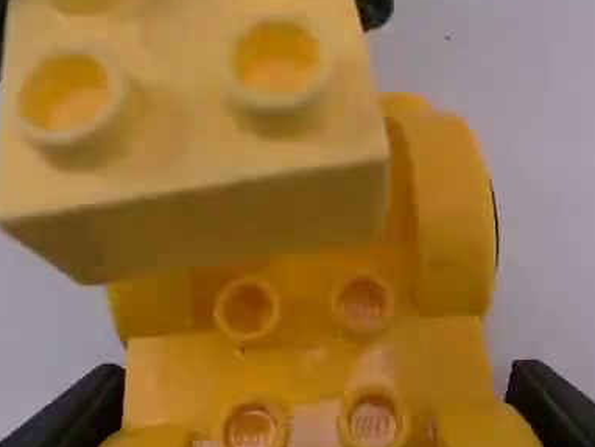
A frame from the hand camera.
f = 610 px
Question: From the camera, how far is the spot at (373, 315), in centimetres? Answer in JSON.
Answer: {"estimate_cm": 7.9}

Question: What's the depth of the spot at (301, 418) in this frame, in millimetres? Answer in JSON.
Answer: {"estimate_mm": 76}

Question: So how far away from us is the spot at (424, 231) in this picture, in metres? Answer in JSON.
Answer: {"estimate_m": 0.076}

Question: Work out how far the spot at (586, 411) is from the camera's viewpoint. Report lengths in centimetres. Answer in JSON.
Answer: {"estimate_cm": 7.3}

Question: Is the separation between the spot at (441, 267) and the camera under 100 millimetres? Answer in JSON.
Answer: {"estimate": true}

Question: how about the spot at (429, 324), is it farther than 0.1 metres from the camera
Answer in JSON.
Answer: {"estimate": false}

